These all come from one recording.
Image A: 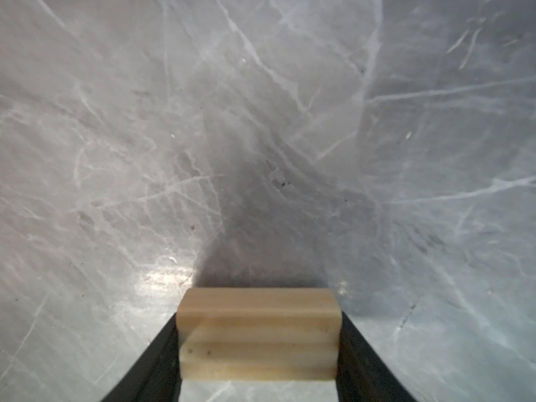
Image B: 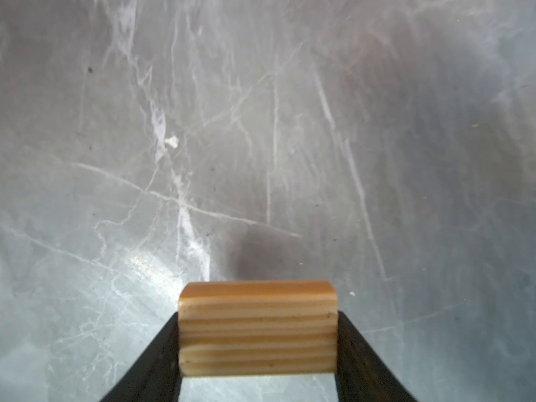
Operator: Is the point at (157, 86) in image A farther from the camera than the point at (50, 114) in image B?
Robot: no
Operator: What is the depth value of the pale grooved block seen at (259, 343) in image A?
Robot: 3 in
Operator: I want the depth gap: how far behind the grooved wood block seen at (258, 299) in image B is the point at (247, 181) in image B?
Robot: 2 in
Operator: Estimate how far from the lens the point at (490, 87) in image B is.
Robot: 6 in
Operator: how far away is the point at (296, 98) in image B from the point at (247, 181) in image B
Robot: 2 in
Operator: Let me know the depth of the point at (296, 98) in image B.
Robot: 5 in
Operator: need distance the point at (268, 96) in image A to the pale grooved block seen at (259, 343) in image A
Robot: 3 in
